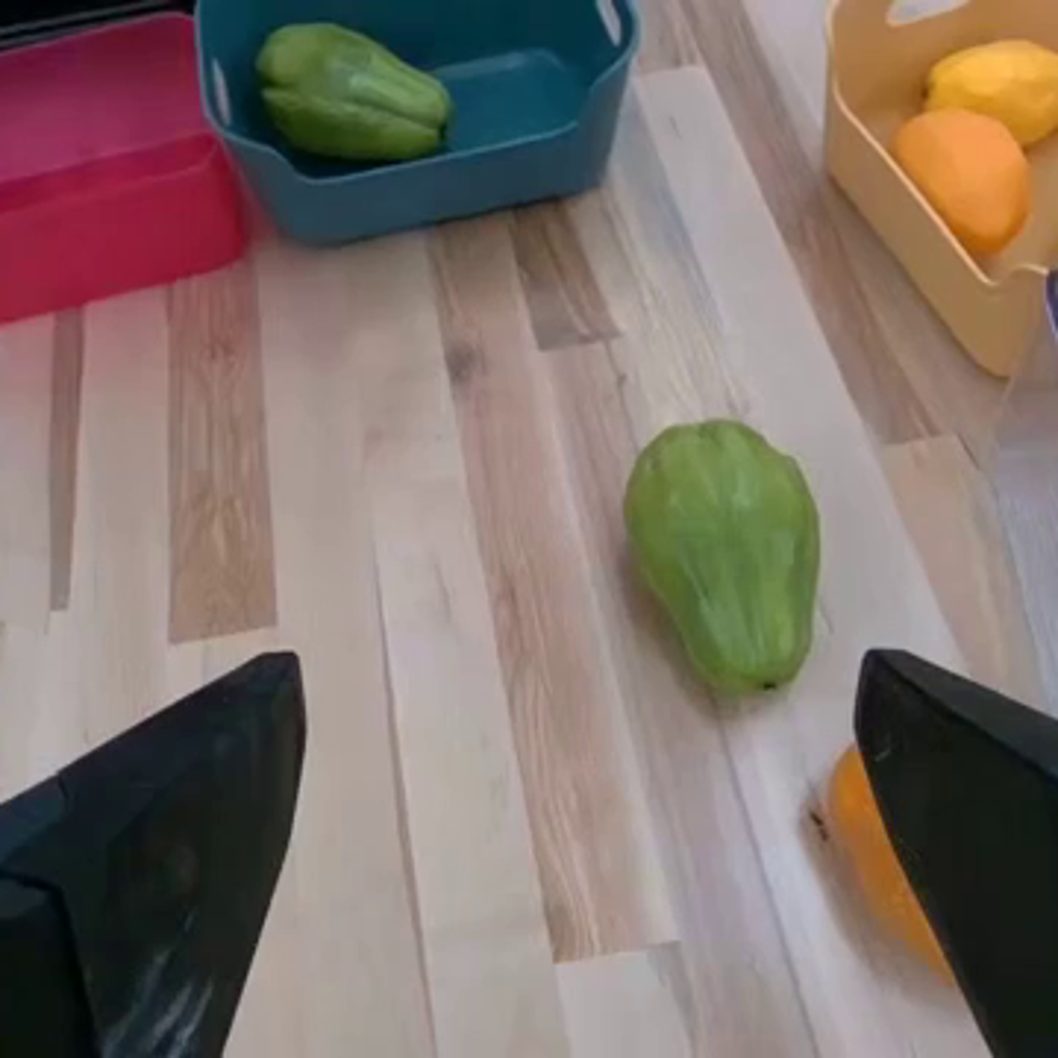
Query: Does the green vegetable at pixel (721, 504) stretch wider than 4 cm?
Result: Yes
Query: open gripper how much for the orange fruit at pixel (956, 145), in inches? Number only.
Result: 2
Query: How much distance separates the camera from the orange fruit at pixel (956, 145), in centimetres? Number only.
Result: 42
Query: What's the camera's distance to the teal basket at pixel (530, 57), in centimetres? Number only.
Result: 54
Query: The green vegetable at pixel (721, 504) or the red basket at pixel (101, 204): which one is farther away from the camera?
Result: red basket
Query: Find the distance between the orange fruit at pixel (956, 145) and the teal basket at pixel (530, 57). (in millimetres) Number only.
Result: 237
